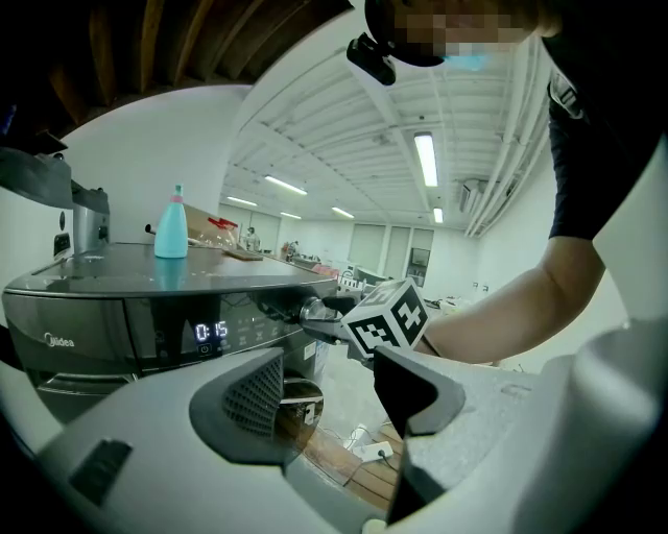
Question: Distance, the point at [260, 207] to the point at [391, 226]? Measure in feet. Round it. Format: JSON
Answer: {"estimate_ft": 15}

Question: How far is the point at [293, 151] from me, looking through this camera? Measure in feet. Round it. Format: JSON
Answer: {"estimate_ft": 8}

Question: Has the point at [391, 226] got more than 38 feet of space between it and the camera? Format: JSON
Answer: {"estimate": false}

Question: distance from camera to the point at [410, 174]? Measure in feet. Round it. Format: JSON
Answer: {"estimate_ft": 8}

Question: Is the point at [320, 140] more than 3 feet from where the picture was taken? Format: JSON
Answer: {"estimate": true}

